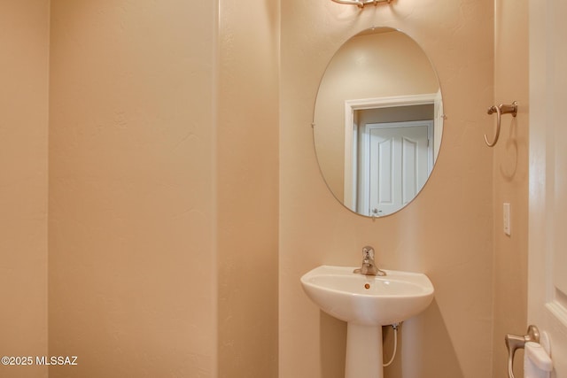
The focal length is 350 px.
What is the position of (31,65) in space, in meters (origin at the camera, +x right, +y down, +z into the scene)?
(-0.96, -0.47, 1.32)

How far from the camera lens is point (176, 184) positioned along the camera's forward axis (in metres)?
1.20

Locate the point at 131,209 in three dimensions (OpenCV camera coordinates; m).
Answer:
(-0.55, 0.07, 1.26)

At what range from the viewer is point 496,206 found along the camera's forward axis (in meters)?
1.42

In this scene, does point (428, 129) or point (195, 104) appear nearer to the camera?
point (195, 104)

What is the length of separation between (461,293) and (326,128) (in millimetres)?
951

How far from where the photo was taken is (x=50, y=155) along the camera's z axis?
139 cm

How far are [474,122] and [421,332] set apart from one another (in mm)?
948

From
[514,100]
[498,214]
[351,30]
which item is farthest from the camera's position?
[351,30]

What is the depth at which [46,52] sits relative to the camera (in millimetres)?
1380

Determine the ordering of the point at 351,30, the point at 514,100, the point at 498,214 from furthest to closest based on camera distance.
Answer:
the point at 351,30, the point at 498,214, the point at 514,100

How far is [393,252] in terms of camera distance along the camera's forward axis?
158cm

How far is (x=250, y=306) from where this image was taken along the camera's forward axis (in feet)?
4.67

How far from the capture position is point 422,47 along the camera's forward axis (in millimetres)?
1549

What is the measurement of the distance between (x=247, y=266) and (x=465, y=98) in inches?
46.2

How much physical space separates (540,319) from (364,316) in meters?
0.73

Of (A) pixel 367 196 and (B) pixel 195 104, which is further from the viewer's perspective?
(A) pixel 367 196

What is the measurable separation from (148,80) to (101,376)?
1106 millimetres

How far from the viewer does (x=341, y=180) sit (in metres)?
1.66

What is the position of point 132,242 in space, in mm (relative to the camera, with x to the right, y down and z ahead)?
(-550, 194, 1260)

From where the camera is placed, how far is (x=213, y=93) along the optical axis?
1.17 metres

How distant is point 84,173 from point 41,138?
0.79ft

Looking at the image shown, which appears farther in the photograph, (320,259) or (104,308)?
(320,259)
